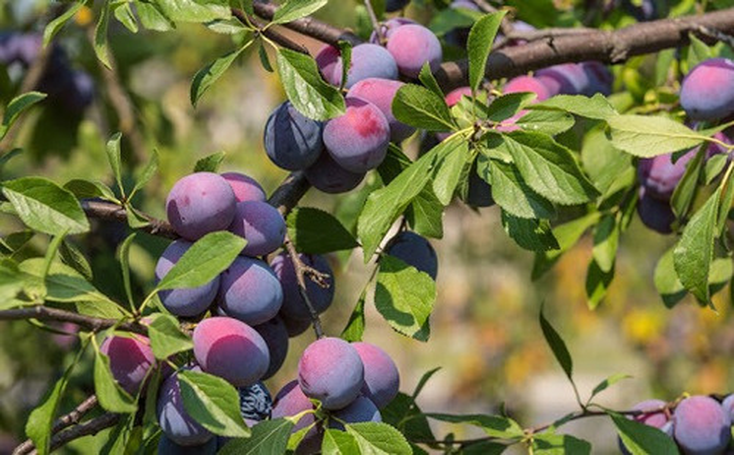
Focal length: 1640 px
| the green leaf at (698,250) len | 6.5 cm |
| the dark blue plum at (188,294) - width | 3.9 cm |
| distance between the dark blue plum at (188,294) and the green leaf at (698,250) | 30.6 cm |
